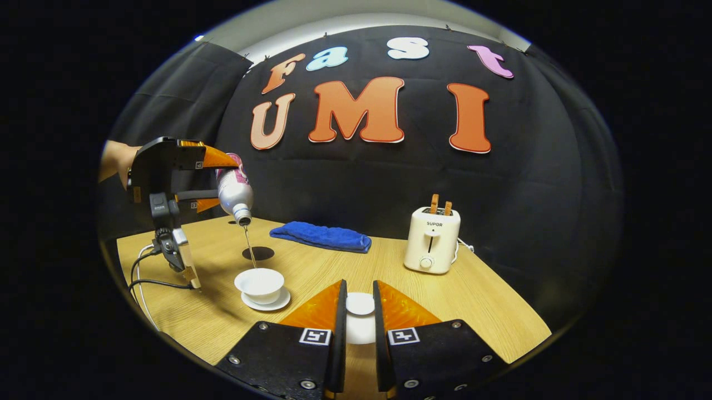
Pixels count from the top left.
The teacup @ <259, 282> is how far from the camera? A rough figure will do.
24 cm
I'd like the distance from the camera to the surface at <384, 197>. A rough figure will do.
62 cm
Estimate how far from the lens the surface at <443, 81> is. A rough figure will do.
43 cm
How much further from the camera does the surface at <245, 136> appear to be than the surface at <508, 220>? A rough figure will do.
34 cm
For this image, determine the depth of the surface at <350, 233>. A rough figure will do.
66 cm
